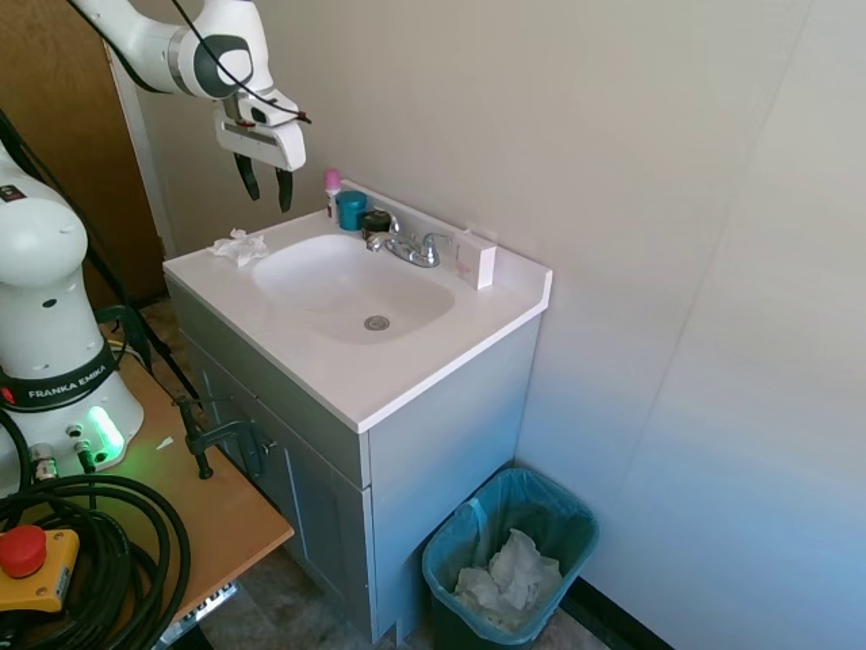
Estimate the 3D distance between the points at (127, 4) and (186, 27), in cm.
7.8
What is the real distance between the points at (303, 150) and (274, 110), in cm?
8.0
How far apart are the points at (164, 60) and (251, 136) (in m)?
0.187
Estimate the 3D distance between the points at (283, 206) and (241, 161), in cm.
11.6
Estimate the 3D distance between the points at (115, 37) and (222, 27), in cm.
14.4
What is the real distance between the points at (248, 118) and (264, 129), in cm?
3.0
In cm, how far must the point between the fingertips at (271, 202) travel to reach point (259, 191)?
4.1
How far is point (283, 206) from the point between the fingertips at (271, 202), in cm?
5.2
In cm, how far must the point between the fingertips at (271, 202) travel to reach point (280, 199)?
5.2
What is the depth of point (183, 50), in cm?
74.3
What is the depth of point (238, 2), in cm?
78.5
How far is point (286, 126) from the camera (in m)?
0.878
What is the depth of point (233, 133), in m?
0.950
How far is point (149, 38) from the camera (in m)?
0.762
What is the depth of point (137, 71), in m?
0.788
